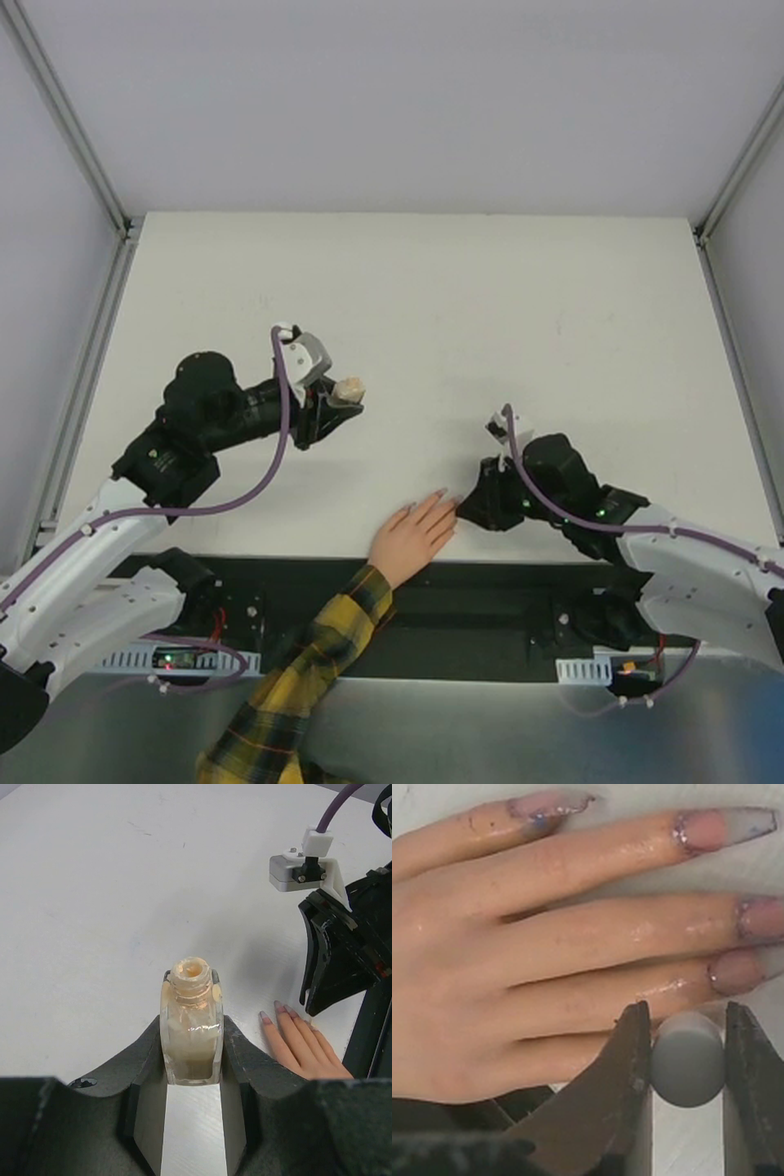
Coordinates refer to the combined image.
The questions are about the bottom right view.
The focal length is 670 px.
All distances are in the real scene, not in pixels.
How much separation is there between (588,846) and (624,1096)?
9.4 cm

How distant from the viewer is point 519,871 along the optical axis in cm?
18.3

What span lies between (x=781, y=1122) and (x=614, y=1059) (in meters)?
0.035

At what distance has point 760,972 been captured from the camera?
160 millimetres

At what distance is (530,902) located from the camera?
184 millimetres

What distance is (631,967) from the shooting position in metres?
0.176

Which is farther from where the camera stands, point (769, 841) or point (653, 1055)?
point (769, 841)

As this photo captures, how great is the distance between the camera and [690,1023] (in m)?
0.128

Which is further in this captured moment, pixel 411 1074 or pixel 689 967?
pixel 411 1074

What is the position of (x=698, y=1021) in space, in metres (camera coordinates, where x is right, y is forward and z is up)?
(0.021, 0.128, -0.008)

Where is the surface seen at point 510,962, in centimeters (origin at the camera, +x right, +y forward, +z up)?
(-2.0, 18.5, 0.5)

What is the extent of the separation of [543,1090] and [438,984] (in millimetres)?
54

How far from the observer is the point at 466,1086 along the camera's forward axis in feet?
0.672

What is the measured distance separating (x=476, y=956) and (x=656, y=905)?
0.054 meters

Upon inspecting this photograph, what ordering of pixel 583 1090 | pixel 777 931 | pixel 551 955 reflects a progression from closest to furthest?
pixel 583 1090 < pixel 777 931 < pixel 551 955

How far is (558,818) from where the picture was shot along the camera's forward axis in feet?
0.636

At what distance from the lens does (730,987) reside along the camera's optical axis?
163 millimetres

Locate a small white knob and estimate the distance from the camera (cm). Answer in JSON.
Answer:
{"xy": [689, 1059], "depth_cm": 12.5}
